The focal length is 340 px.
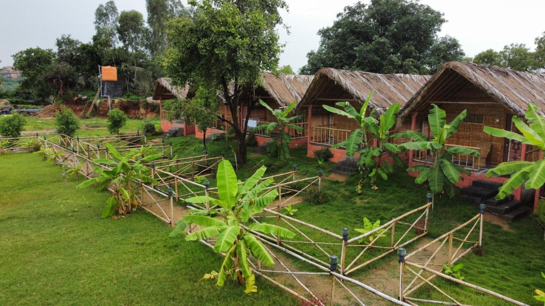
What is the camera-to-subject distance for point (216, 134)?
20.2m

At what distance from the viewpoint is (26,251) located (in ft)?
25.2

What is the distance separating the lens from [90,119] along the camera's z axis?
1315 inches

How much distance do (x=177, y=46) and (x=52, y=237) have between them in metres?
7.97

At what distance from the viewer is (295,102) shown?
13.9 meters

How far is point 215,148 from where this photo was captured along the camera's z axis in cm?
1805

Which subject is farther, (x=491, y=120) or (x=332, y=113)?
(x=332, y=113)

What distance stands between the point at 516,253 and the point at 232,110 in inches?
425

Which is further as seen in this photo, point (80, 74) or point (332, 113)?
point (80, 74)

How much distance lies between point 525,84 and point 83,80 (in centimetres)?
4345

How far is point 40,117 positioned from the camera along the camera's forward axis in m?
32.9

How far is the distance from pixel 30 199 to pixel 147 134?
12707 millimetres

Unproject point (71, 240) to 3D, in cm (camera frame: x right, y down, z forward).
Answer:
(-493, 215, 824)

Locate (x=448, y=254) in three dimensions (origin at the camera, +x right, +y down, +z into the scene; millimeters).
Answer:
(3352, 1937, 6371)

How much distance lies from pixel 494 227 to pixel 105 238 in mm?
9532

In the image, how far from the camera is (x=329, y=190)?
37.8 feet

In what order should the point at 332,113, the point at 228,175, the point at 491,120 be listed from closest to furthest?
the point at 228,175
the point at 491,120
the point at 332,113

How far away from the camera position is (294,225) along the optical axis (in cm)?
894

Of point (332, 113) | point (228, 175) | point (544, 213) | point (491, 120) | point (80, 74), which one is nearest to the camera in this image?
point (228, 175)

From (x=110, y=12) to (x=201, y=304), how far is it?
1778 inches

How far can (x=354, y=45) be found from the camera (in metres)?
25.5

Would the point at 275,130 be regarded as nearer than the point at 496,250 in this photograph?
No

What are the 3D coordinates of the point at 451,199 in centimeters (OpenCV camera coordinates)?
(504, 131, 946)
